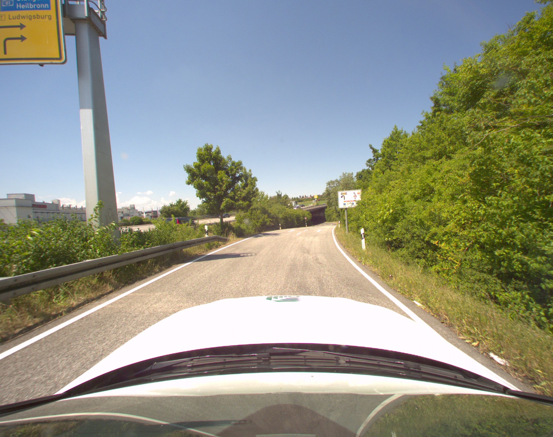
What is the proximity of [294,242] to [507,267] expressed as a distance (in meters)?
9.68

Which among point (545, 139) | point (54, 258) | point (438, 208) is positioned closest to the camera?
point (545, 139)

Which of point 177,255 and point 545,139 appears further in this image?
point 177,255

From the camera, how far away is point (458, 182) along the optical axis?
4565 millimetres

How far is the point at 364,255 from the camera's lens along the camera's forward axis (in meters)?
7.38

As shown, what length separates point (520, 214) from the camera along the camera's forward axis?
299 cm

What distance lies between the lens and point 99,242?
5.17m

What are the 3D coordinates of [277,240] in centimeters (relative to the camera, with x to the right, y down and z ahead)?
(-22, 151, 1359)

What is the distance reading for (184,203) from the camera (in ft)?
204

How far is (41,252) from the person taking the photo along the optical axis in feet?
13.6

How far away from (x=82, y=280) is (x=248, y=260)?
14.0 feet

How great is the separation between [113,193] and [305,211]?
55.0 meters

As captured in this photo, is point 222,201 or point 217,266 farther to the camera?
point 222,201

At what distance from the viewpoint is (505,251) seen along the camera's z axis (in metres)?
3.01

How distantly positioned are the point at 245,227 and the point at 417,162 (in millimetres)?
16746

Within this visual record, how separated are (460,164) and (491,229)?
2.58m

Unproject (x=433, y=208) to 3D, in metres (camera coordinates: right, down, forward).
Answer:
(4.09, -0.22, 5.52)

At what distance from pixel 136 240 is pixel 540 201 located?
8646 mm

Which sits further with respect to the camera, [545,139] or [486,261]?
[486,261]

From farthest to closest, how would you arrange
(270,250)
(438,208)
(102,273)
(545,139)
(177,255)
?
(270,250)
(177,255)
(438,208)
(102,273)
(545,139)

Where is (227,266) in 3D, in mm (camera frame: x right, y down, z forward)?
(-1644, 1515, 6434)

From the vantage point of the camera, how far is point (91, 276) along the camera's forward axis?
4.35m

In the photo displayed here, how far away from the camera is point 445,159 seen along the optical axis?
5734mm
